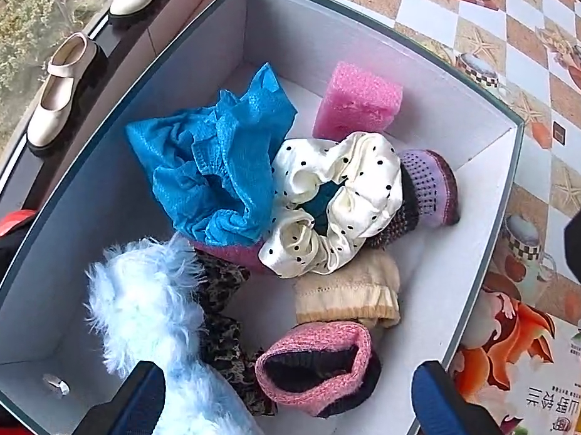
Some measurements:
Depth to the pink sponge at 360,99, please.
Close to 22 cm.

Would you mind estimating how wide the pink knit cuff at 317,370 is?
I'd estimate 6 cm.

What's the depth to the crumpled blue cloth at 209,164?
17 cm from the camera.

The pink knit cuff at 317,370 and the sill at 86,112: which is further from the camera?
The sill is more distant.

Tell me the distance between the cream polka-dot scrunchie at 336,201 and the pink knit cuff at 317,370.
~9 cm

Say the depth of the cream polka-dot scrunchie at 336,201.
Close to 19 cm.

